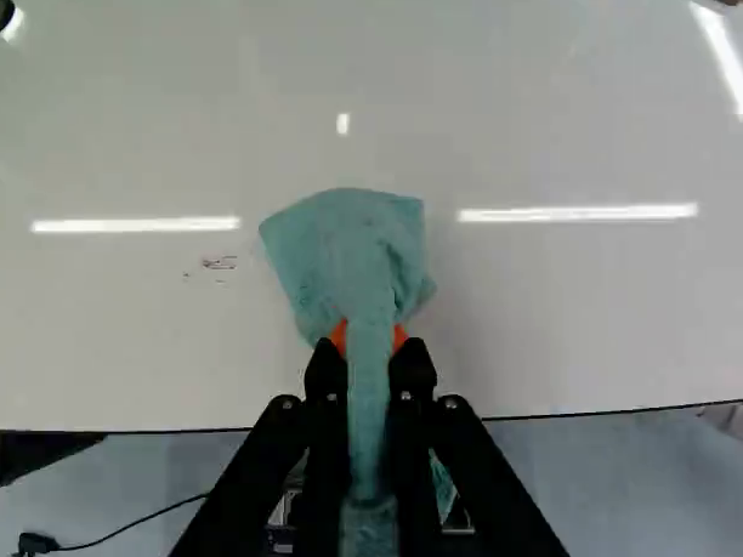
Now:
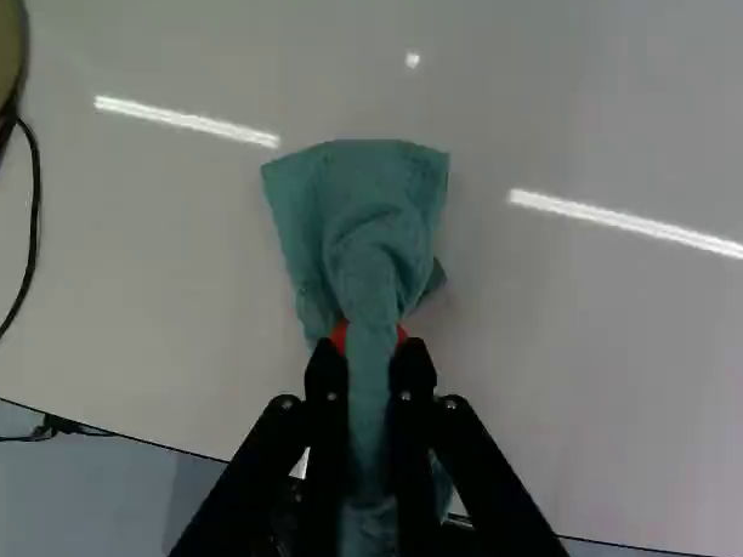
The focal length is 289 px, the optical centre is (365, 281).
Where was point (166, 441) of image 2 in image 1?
[47, 426]
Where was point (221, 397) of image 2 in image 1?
[89, 375]
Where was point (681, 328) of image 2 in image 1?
[452, 224]
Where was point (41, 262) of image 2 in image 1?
out of view
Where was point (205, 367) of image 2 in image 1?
[75, 352]
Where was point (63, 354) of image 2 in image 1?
out of view
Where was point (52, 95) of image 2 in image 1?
out of view
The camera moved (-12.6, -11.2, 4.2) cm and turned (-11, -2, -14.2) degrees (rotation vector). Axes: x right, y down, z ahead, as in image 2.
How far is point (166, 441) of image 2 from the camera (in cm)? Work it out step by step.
Same point in image 1: (47, 426)
Lens distortion: too large to triangulate
Depth by eye ≈ 21.2 cm
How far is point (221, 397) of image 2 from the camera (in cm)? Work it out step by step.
Same point in image 1: (89, 375)
Lens distortion: small
Without the rotation = (89, 375) rotated by (11, 2, 14.2) degrees = (106, 251)
Parallax in y = 251 − 397 = -146 px
Pixels from centre = 251 − 281 = -30 px
Depth = (focal length × move down − pixels from centre × move ahead) / parallax = (289 × (-11.2) − (-30) × 4.2) / (-146) = (-3236.8 − (-126)) / (-146) = -3110.8 / (-146) = 21.3 cm
